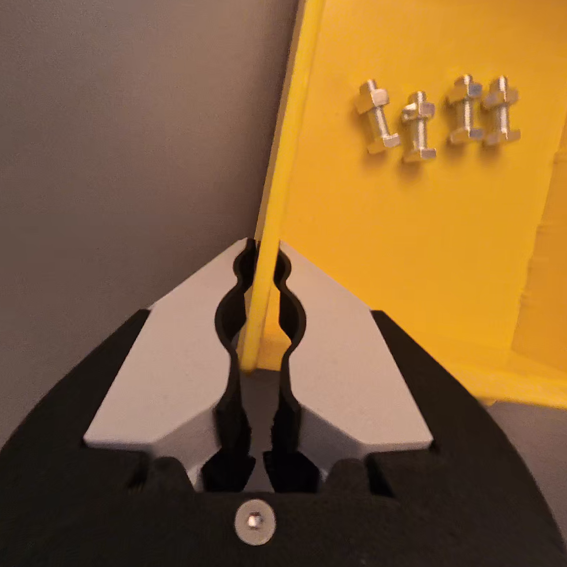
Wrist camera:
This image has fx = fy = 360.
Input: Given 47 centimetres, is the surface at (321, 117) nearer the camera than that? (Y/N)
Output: Y
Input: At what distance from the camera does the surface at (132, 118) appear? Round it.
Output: 19 centimetres
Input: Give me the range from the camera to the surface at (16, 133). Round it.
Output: 18 centimetres
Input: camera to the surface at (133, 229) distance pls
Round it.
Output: 20 centimetres
